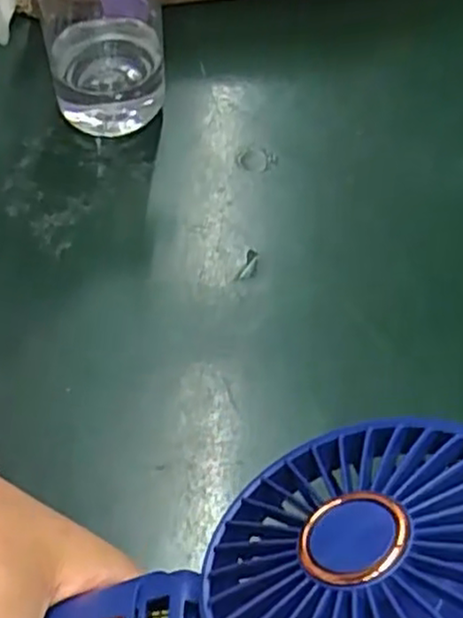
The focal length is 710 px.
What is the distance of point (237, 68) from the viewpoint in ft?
1.498

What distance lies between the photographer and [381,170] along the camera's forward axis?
0.416m

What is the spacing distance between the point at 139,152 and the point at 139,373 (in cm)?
13.8

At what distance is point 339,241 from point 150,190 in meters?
0.107

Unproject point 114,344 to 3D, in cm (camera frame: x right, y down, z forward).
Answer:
(-5.9, 1.8, 35.4)

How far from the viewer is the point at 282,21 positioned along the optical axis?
0.481m

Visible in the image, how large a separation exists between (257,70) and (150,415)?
0.781 feet

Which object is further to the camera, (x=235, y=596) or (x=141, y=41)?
(x=141, y=41)

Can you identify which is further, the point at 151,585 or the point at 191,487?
the point at 191,487

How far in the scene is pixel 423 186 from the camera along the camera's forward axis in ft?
1.360

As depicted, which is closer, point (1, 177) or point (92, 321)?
point (92, 321)

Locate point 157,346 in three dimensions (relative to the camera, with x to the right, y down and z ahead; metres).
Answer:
(-0.038, 0.019, 0.355)

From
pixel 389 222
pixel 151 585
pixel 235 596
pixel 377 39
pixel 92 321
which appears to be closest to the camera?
pixel 235 596

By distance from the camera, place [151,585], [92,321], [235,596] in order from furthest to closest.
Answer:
[92,321] > [151,585] > [235,596]

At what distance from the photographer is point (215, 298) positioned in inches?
14.49

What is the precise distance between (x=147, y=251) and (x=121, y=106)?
90 mm

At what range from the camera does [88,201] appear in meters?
0.393

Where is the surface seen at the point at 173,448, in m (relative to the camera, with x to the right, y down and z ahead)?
(-0.027, 0.065, 0.324)

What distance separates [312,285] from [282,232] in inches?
1.40

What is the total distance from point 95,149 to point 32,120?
0.042 m

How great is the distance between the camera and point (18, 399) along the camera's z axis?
0.332 metres

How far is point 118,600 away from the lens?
0.204m

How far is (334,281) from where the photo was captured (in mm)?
377
